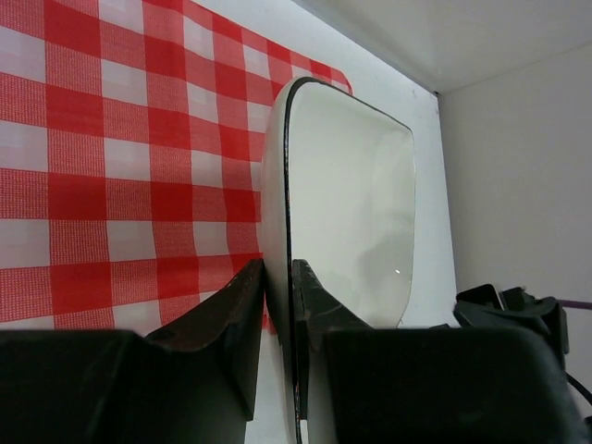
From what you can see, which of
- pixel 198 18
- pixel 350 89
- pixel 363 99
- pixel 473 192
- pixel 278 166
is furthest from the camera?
pixel 473 192

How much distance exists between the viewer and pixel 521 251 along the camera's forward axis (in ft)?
2.201

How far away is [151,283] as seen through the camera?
25.0cm

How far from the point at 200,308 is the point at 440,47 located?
2.080 feet

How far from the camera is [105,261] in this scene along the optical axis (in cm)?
23.3

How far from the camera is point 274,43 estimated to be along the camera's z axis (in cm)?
37.2

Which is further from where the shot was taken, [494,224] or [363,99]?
[494,224]

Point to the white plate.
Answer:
(351, 203)

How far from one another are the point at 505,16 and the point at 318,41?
282mm

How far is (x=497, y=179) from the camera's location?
701 millimetres

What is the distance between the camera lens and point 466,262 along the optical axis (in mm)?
734

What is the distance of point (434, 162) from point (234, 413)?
0.684m

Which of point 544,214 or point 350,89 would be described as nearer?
point 350,89

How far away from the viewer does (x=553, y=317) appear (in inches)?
10.76

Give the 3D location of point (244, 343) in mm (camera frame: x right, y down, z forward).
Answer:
(-12, 27, 83)

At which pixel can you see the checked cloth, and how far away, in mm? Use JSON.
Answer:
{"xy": [111, 185], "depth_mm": 245}

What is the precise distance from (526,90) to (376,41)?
33.0cm

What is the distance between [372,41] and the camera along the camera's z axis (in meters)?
0.547

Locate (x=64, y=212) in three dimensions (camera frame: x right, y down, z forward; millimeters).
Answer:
(-145, -9, 222)
